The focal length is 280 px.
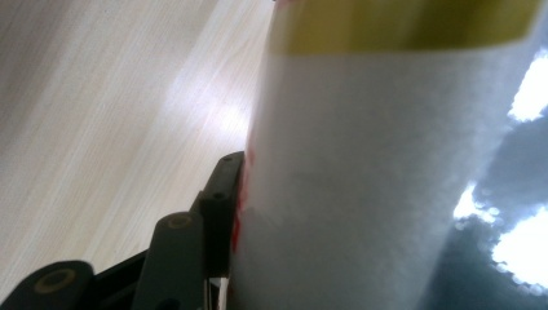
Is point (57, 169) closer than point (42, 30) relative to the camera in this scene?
No

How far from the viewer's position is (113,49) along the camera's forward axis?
167mm

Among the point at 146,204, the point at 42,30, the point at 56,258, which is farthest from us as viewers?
the point at 146,204

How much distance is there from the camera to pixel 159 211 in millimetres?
306

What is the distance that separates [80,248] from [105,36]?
0.544 feet

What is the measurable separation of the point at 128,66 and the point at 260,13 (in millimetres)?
171

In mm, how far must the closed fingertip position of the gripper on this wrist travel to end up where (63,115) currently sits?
140

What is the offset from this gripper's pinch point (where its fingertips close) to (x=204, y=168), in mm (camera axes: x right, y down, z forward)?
(-96, 11, 243)

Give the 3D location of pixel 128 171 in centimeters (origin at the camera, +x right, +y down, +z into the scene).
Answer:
(-11.9, 1.4, 23.1)

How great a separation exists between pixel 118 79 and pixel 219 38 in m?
0.108

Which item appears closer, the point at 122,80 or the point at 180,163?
the point at 122,80

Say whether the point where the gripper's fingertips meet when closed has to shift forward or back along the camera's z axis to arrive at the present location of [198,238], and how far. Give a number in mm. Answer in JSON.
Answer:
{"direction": "back", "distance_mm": 46}

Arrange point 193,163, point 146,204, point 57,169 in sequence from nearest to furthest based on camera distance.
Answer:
point 57,169 → point 146,204 → point 193,163

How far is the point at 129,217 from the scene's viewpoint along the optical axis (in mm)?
263

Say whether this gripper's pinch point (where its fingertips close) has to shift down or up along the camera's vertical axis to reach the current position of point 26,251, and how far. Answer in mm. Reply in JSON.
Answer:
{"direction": "down", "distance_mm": 55}

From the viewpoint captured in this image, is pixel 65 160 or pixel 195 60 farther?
pixel 195 60

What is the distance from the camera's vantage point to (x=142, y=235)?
0.972ft

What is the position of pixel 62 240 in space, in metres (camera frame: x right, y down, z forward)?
(-0.152, 0.062, 0.201)

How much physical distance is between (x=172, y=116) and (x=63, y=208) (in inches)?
4.20

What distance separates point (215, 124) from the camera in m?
0.329

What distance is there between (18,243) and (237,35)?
23.8 cm

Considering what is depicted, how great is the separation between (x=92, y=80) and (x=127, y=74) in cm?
2.4

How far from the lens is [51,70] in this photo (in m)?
0.142

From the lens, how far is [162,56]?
0.205 meters

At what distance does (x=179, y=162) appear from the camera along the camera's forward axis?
0.964ft

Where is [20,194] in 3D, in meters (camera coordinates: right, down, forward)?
(-0.144, 0.022, 0.158)

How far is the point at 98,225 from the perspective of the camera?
229 millimetres
